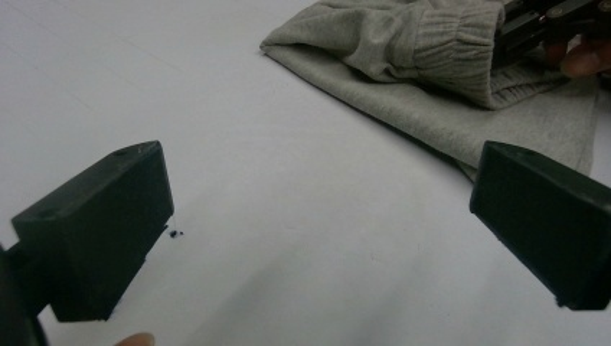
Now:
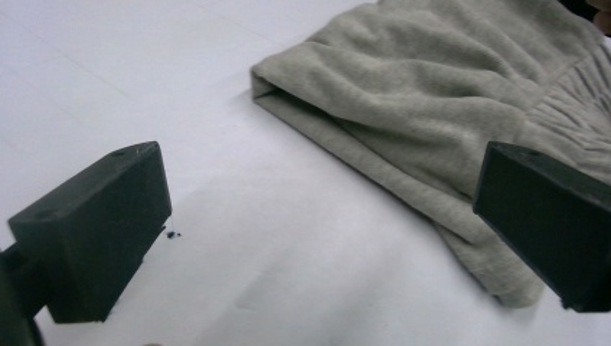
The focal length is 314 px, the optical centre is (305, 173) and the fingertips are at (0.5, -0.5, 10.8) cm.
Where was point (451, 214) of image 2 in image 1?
[476, 153]
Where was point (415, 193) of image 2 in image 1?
[442, 137]
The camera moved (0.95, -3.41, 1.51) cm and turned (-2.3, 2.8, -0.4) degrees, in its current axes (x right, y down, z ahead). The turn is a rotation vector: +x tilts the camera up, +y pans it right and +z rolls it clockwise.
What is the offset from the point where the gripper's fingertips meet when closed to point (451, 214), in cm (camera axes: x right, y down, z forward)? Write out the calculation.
Same point in image 1: (476, 153)
Lens distortion: small
Corrected for the turn = (476, 153) rotated by (2.3, -2.8, 0.4) degrees = (457, 142)
Shift in y = 142 - 214 = -72 px
Pixels from centre = 142 - 173 = -31 px
Depth = (focal length × move down - pixels from centre × move ahead) / shift = (314 × (-3.41) - (-31) × 1.51) / (-72) = (-1070.74 - (-46.81)) / (-72) = -1023.93 / (-72) = 14.2 cm
Right of the camera = (x - centre x) × depth / focal length = (451 - 305) × 14.2 / 314 = 6.6 cm
Down from the camera = (y - centre y) × depth / focal length = (214 - 173) × 14.2 / 314 = 1.9 cm
Offset = (right, down, depth) - fingertips = (6.6, 1.9, 14.2) - (0.5, -0.5, 10.8) = (6.1, 2.4, 3.4) cm
Between the fingers? no
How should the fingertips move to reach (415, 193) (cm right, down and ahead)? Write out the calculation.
Same point in image 1: (442, 137)
Lens distortion: small
Corrected for the turn = (442, 137) rotated by (2.3, -2.8, 0.4) degrees = (425, 126)
Shift in y = 126 - 193 = -67 px
Pixels from centre = 126 - 173 = -47 px
Depth = (focal length × move down - pixels from centre × move ahead) / shift = (314 × (-3.41) - (-47) × 1.51) / (-67) = (-1070.74 - (-70.97)) / (-67) = -999.77 / (-67) = 14.9 cm
Right of the camera = (x - centre x) × depth / focal length = (415 - 305) × 14.9 / 314 = 5.2 cm
Down from the camera = (y - centre y) × depth / focal length = (193 - 173) × 14.9 / 314 = 0.9 cm
Offset = (right, down, depth) - fingertips = (5.2, 0.9, 14.9) - (0.5, -0.5, 10.8) = (4.7, 1.4, 4.1) cm
Between the fingers? no
